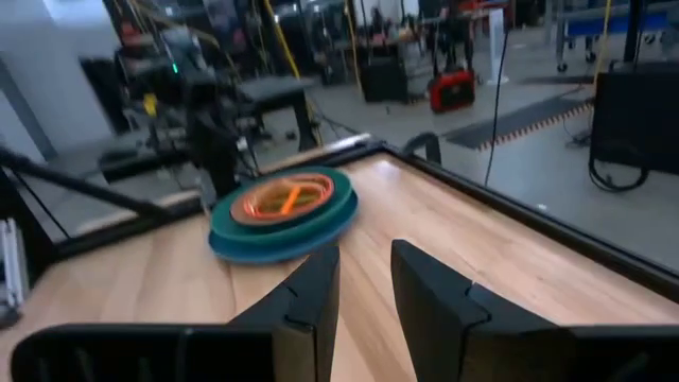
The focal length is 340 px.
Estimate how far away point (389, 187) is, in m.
0.646
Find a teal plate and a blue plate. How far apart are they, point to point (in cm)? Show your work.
Teal plate: at (289, 232), depth ~ 49.2 cm
Blue plate: at (231, 250), depth ~ 51.4 cm
Gap across the image ~ 9.4 cm
Depth gap = 51.4 - 49.2 = 2.2 cm
Total distance = sqrt(gap across the image**2 + depth gap**2) = sqrt(9.4**2 + 2.2**2) = 9.7 cm
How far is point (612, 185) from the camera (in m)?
1.879
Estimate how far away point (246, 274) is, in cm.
49.0
